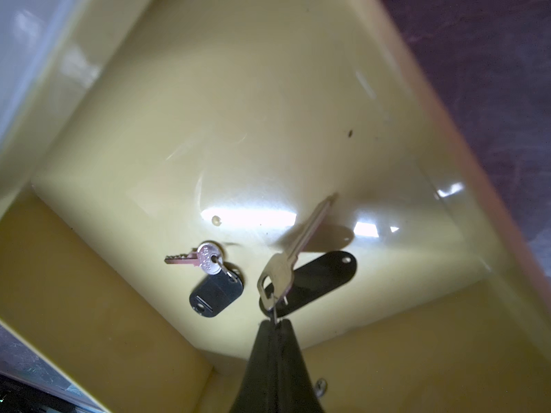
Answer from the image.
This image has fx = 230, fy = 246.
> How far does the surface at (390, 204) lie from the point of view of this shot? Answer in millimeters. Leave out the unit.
107
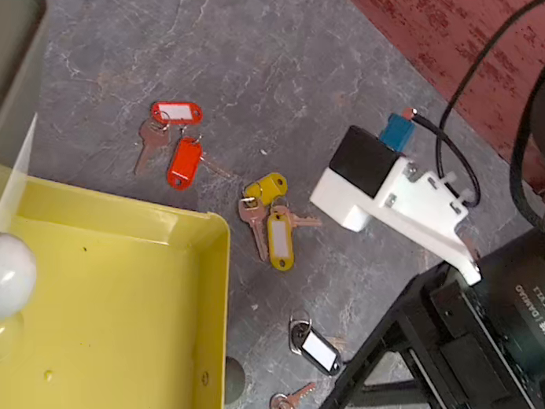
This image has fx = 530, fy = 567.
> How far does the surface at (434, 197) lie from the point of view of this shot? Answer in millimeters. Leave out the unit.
276
